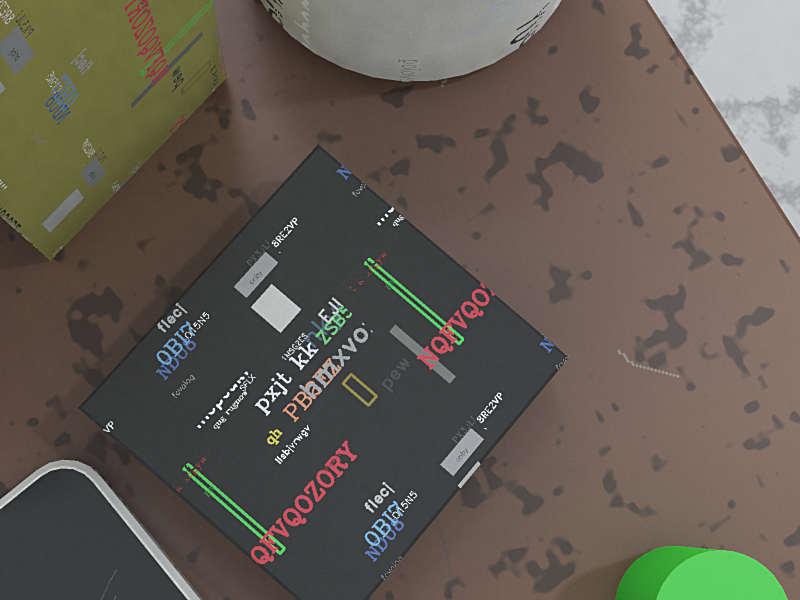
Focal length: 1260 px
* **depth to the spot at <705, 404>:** 31.3 centimeters
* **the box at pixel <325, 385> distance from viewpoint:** 27.9 centimeters
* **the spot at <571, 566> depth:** 30.4 centimeters
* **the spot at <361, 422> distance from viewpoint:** 27.8 centimeters
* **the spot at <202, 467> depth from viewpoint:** 27.4 centimeters
